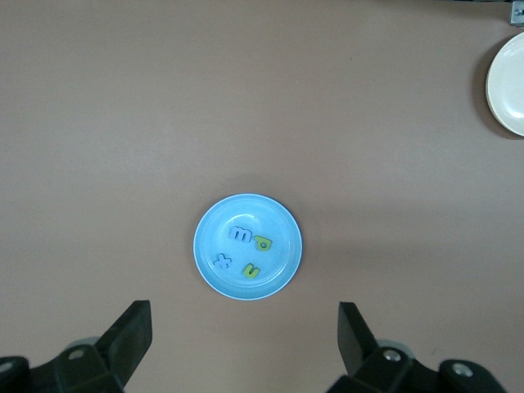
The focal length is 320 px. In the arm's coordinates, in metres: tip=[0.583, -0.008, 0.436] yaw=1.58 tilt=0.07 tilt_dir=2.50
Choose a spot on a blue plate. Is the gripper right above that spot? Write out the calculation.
Blue plate: at (248, 239)
Spot straight below the gripper: (249, 225)
Offset right in the picture ≈ -0.003 m
Offset up in the picture ≈ -0.026 m
Picture right, in the arm's axes = (cos(yaw), sin(yaw)) = (cos(1.58), sin(1.58)) = (-0.009, 1.000)
Picture up, in the arm's axes = (-sin(yaw), cos(yaw)) = (-1.000, -0.009)
Move = offset right * picture right + offset up * picture up = -0.003 * (-0.009, 1.000) + (-0.026) * (-1.000, -0.009) = (0.026, -0.003) m
Target = tip + move = (0.583, -0.008) + (0.026, -0.003) = (0.609, -0.011) m
Distance to move = sqrt(0.026^2 + (-0.003)^2) = 0.026 m
Lined up (within 0.02 m)? 0.026 >= 0.02, so no
